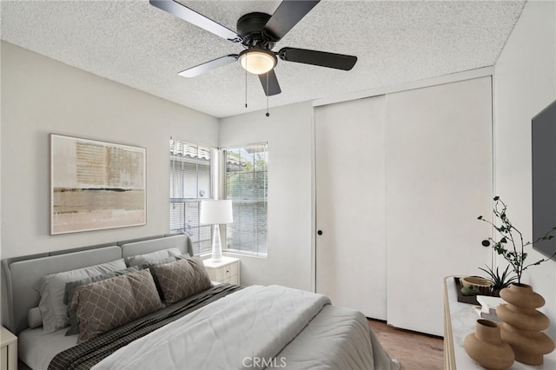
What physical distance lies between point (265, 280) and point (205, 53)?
2.84 m

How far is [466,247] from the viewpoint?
262 cm

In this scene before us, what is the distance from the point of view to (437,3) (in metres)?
1.68

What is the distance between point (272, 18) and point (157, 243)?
2.55 metres

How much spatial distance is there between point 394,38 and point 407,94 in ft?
3.25

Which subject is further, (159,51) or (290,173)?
(290,173)

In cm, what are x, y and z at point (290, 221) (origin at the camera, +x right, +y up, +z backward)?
(16, -48, -360)

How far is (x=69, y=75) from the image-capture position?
8.04ft

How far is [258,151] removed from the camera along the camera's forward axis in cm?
393

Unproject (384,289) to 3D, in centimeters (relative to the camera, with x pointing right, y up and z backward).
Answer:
(117, -115, -306)

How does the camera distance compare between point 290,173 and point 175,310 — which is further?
point 290,173

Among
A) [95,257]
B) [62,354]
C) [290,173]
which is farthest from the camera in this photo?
[290,173]

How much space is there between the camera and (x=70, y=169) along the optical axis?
95.2 inches

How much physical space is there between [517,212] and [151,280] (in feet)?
8.83

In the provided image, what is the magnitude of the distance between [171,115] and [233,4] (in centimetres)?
205

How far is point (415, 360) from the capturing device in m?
2.41

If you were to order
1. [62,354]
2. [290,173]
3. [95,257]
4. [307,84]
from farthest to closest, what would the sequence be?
[290,173] > [307,84] > [95,257] > [62,354]

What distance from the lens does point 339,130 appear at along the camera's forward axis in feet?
11.0

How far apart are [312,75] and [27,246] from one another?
2.82 meters

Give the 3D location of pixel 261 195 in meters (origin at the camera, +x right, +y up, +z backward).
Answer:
(-0.24, -0.15, -3.90)

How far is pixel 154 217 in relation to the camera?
3184mm

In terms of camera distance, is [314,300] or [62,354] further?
[314,300]

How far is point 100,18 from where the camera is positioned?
1.80m
